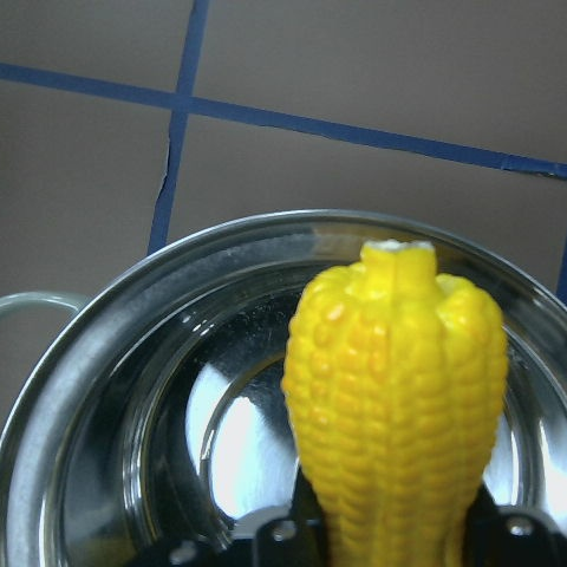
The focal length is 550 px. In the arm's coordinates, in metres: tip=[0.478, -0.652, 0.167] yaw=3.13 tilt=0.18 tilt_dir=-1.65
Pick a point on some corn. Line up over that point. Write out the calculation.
Corn: at (396, 360)
Where the gripper would land: (383, 482)
Gap right in the picture ≈ 0.001 m
Gap up in the picture ≈ 0.038 m
Picture right, in the arm's axes = (cos(yaw), sin(yaw)) = (cos(3.13), sin(3.13)) = (-1.000, 0.012)
Picture up, in the arm's axes = (-sin(yaw), cos(yaw)) = (-0.012, -1.000)
Move = gap right × picture right + gap up × picture up = 0.001 × (-1.000, 0.012) + 0.038 × (-0.012, -1.000) = (-0.001, -0.038) m
New position = tip + move = (0.478, -0.652) + (-0.001, -0.038) = (0.477, -0.690) m
Length of the move = √((-0.001)² + (-0.038)²) = 0.038 m
Lined up to begin with (within 0.02 m)? 0.038 ≥ 0.02, so no
